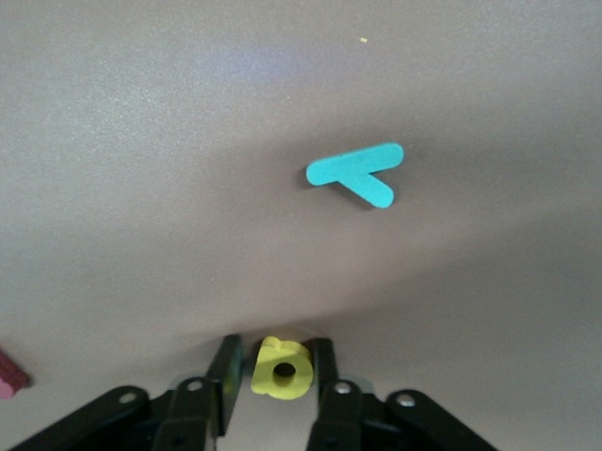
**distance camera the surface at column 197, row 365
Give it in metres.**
Roughly 0.159 metres

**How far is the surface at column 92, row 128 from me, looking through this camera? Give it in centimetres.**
Roughly 13.5 centimetres

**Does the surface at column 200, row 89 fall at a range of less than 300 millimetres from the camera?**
Yes

